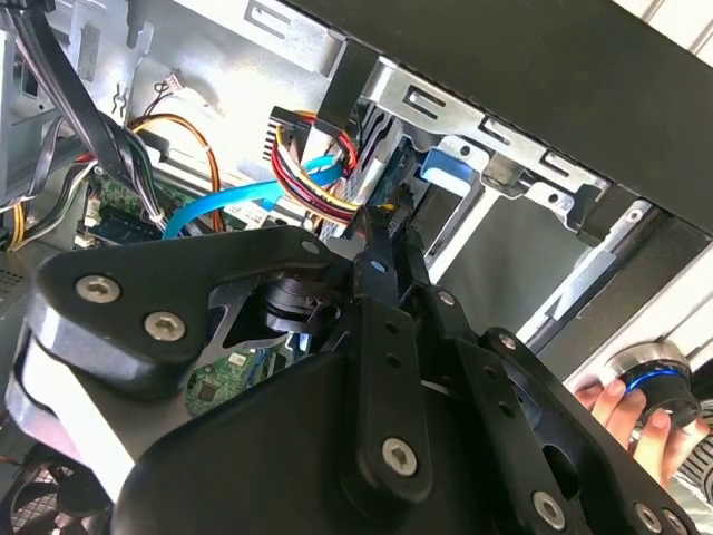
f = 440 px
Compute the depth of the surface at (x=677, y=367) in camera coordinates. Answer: Around 37.4 centimeters
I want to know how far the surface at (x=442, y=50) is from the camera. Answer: Around 11.3 centimeters
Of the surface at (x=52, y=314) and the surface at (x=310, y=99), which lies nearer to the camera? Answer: The surface at (x=52, y=314)
